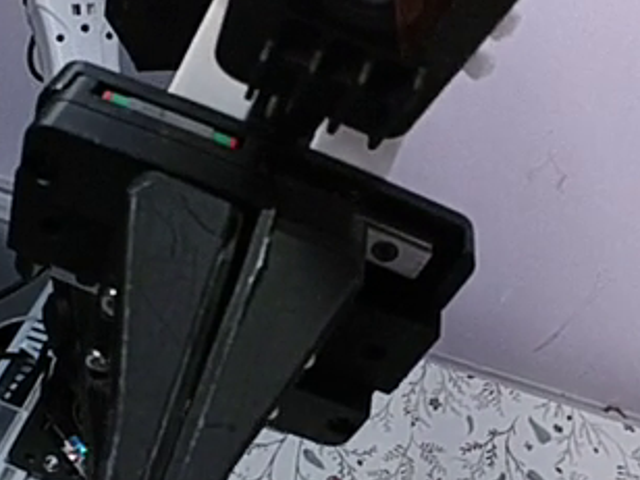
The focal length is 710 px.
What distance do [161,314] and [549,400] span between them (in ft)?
2.168

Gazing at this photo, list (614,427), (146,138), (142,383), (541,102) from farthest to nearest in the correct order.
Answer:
(614,427), (541,102), (146,138), (142,383)

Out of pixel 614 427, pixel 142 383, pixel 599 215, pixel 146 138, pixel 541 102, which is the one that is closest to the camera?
pixel 142 383

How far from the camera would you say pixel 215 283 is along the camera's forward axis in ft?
0.394

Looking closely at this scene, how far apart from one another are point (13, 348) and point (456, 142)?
42.8 cm

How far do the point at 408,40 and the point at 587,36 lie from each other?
51.7cm

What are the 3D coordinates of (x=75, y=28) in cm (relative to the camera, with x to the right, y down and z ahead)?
(-15.7, -14.0, 42.9)

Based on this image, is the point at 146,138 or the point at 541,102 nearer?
the point at 146,138

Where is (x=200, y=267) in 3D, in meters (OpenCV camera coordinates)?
(-0.020, 0.005, 0.120)

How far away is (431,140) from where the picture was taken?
631 mm

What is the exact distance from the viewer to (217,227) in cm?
12.4

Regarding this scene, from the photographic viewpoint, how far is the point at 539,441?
650 millimetres

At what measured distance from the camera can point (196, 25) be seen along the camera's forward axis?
239mm

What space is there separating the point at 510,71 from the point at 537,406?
33.3 cm

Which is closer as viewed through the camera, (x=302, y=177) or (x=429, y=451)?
(x=302, y=177)

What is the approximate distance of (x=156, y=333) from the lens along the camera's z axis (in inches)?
4.42

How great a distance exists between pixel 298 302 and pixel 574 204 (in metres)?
0.576

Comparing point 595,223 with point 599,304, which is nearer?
point 595,223

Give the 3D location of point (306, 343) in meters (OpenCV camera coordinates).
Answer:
(-0.002, 0.018, 0.121)

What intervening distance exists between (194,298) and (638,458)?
69.5 cm

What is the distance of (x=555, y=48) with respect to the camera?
22.13 inches

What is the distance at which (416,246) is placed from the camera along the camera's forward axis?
155 millimetres

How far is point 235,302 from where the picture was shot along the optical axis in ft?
0.395
